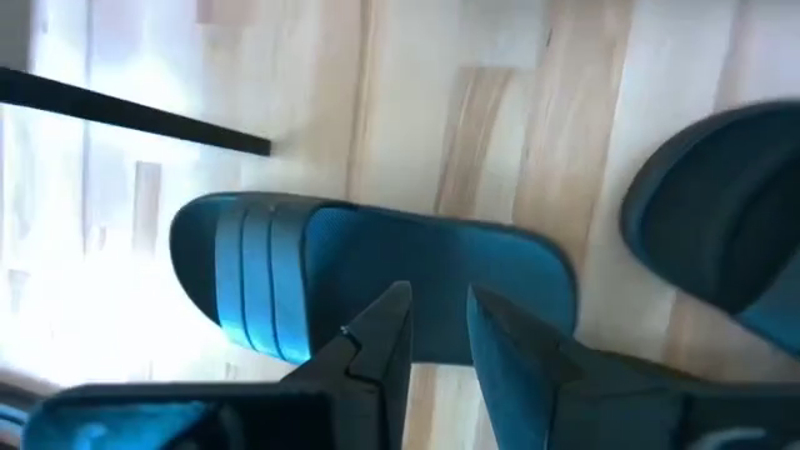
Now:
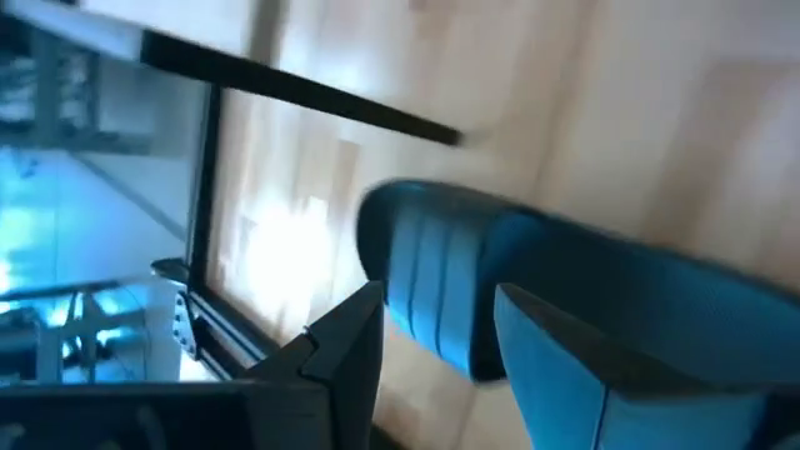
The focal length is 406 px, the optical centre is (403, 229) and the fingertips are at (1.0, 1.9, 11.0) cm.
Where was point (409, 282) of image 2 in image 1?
[238, 294]
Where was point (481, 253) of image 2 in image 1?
[303, 250]
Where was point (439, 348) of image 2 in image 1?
[280, 350]
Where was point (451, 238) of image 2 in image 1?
[273, 240]
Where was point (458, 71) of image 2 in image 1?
[261, 84]
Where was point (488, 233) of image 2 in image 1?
[306, 229]
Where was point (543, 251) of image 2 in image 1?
[359, 238]
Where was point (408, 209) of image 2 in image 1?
[225, 220]
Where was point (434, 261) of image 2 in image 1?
[260, 265]
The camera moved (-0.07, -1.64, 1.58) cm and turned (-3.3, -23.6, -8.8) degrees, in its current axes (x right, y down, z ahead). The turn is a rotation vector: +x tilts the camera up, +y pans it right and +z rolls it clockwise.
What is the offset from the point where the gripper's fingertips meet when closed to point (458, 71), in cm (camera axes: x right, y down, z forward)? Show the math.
Match in image 1: (261, 84)
Lens distortion: small
With the camera's turn undone = (261, 84) rotated by (3.3, 23.6, 8.8) degrees = (457, 57)
Parallax in y = 57 - 71 = -14 px
Pixels from centre = 57 - 229 = -172 px
Depth = (focal length · move down - pixels from centre · move ahead) / parallax = (406 · (-1.64) - (-172) · 1.58) / (-14) = (-665.84 - (-271.76)) / (-14) = -394.08 / (-14) = 28.1 cm
Right of the camera = (x - centre x) · depth / focal length = (458 - 403) · 28.1 / 406 = 3.8 cm
Down from the camera = (y - centre y) · depth / focal length = (71 - 229) · 28.1 / 406 = -10.9 cm
Offset = (right, down, depth) - fingertips = (3.8, -10.9, 28.1) - (1.0, 1.9, 11.0) = (2.8, -12.8, 17.1) cm
If I closed now, would that point be between the fingertips? no
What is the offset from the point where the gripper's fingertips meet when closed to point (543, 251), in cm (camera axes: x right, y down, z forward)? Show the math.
Match in image 1: (359, 238)
Lens distortion: small
With the camera's turn undone = (359, 238) rotated by (3.3, 23.6, 8.8) degrees = (531, 220)
Parallax in y = 220 - 251 = -31 px
Pixels from centre = 220 - 229 = -9 px
Depth = (focal length · move down - pixels from centre · move ahead) / parallax = (406 · (-1.64) - (-9) · 1.58) / (-31) = (-665.84 - (-14.22)) / (-31) = -651.62 / (-31) = 21.0 cm
Right of the camera = (x - centre x) · depth / focal length = (543 - 403) · 21.0 / 406 = 7.2 cm
Down from the camera = (y - centre y) · depth / focal length = (251 - 229) · 21.0 / 406 = 1.1 cm
Offset = (right, down, depth) - fingertips = (7.2, 1.1, 21.0) - (1.0, 1.9, 11.0) = (6.2, -0.8, 10.0) cm
If I closed now, would that point be between the fingertips? no
